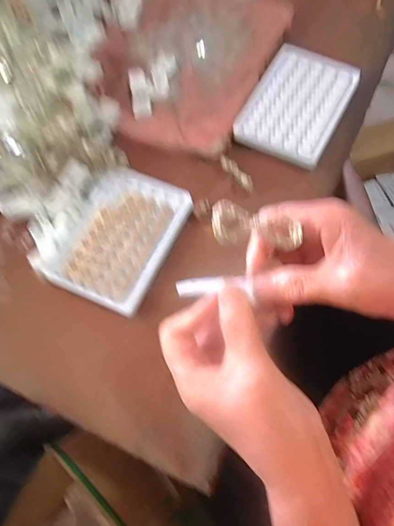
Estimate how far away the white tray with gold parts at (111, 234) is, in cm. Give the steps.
Edges: (137, 171), (70, 292)
Real span ≈ 13.5 cm
Apparent span = √((137 − 70)² + (292 − 171)²) = 138 px
Focal length ≈ 370 px
Distance from the camera = focal length × real span / apparent span = 370 × 13.5 / 138 = 36.2 cm
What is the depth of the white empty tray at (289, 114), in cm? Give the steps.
Edges: (321, 55), (270, 155)
Real span ≈ 12.3 cm
Apparent span = √((321 − 270)² + (155 − 55)²) = 112 px
Distance from the camera = focal length × real span / apparent span = 370 × 12.3 / 112 = 40.6 cm
